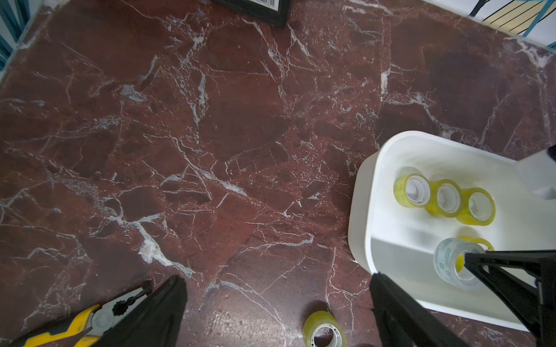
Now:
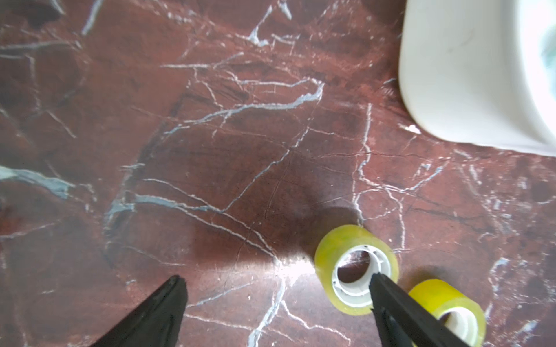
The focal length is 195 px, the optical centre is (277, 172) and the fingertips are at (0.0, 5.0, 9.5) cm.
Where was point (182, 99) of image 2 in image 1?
[250, 237]
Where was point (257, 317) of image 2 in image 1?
out of view
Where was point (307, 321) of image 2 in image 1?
out of view
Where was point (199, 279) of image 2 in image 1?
[242, 332]
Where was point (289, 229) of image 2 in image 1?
[291, 309]
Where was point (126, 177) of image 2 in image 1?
[218, 271]
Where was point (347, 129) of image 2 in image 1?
[324, 258]
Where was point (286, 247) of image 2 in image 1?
[289, 319]
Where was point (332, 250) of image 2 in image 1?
[312, 324]
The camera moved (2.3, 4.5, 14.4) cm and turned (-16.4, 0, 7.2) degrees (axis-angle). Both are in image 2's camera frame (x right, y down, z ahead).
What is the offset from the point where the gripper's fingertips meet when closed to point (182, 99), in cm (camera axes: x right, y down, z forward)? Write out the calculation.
Same point in image 1: (250, 237)
Lens distortion: small, but non-square pixels can throw off triangulation
Depth by eye ~ 10.5 cm
Right of the camera ~ -5.1 cm
Down from the camera ~ -3.7 cm
Offset = (right, down, depth) - fingertips = (-5.1, -3.7, 10.5) - (0.0, 5.0, 9.5) = (-5.1, -8.7, 1.0) cm
Between the fingers? no
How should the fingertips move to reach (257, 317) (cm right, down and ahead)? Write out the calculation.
Same point in image 1: out of view, so can't triangulate
Depth by eye ~ 12.5 cm
Right of the camera ~ -1.3 cm
Down from the camera ~ 8.7 cm
Offset = (right, down, depth) - fingertips = (-1.3, 8.7, 12.5) - (0.0, 5.0, 9.5) = (-1.3, 3.7, 3.0) cm
Between the fingers? no
